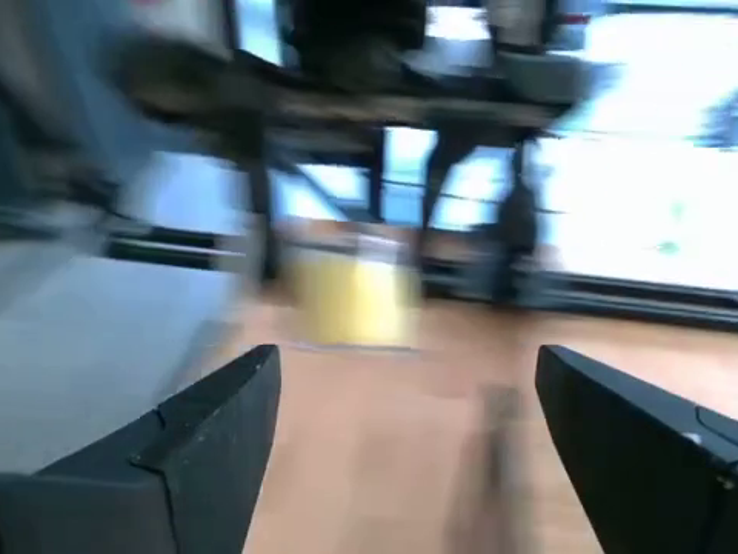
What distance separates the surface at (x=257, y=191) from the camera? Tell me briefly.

Maybe 18.9 cm.

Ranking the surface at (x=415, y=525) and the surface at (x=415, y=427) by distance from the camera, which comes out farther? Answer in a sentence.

The surface at (x=415, y=427) is the farther one.

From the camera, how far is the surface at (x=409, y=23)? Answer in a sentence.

It's roughly 18.8 cm from the lens.

